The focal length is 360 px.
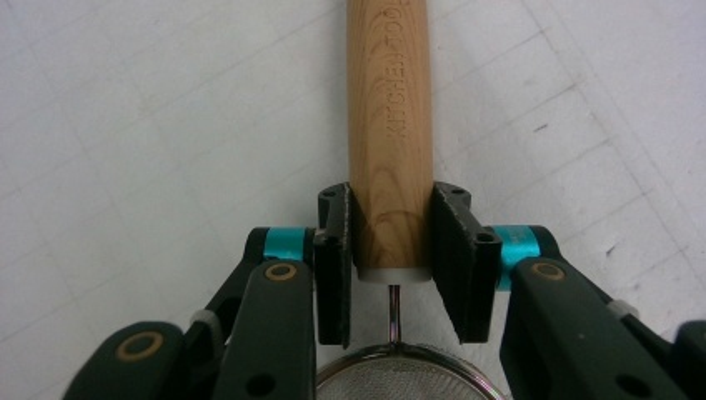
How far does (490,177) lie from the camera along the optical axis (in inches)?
4.29

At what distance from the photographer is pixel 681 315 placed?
10.6 cm

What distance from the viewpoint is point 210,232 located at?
0.110 m

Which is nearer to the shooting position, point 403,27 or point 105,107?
point 403,27

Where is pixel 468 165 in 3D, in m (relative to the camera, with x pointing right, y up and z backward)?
(0.035, 0.010, -0.109)

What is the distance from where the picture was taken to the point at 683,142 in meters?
0.109

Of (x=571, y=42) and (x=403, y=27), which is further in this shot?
(x=571, y=42)

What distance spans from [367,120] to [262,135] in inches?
1.55

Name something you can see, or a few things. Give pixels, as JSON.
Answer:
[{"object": "mesh bowl", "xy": [403, 377]}]

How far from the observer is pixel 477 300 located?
0.069m

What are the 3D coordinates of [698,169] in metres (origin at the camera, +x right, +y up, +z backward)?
(0.104, 0.009, -0.108)

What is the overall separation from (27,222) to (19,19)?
2.53 inches

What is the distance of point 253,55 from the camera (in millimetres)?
112

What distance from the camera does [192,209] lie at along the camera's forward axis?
0.110 meters

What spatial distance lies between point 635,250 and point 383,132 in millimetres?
86

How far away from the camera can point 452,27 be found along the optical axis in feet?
0.366

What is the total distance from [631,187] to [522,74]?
0.047m
